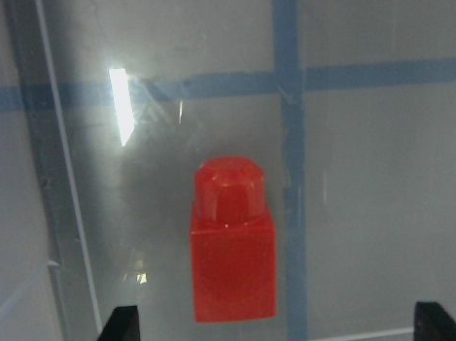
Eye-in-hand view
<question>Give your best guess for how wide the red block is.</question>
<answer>0.030 metres</answer>
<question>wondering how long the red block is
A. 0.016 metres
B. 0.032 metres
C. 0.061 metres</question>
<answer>C</answer>
